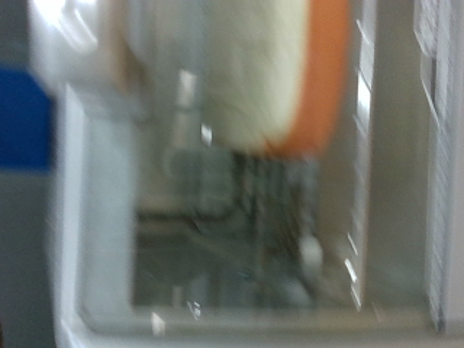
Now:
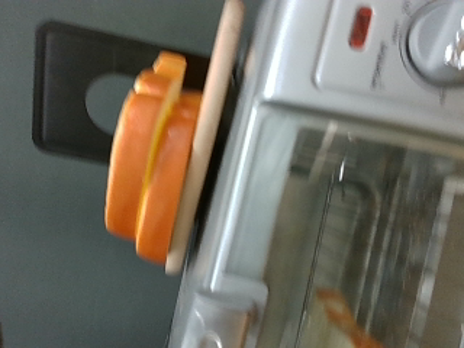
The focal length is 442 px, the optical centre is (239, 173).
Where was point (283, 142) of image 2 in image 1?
out of view
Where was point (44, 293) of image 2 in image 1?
out of view
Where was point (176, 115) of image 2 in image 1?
out of view
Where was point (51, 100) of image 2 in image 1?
out of view
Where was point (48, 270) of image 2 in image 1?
out of view
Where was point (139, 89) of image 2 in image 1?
out of view
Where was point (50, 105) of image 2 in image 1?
out of view
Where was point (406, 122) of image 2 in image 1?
out of view
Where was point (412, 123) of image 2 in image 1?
out of view
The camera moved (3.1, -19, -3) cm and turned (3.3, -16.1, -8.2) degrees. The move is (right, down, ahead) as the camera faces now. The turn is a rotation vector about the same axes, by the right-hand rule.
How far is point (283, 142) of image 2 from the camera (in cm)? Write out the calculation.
Same point in image 1: out of view, so can't triangulate
Estimated depth ≈ 20.1 cm
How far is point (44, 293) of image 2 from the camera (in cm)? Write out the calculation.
Same point in image 1: out of view, so can't triangulate
Estimated depth ≈ 56.1 cm
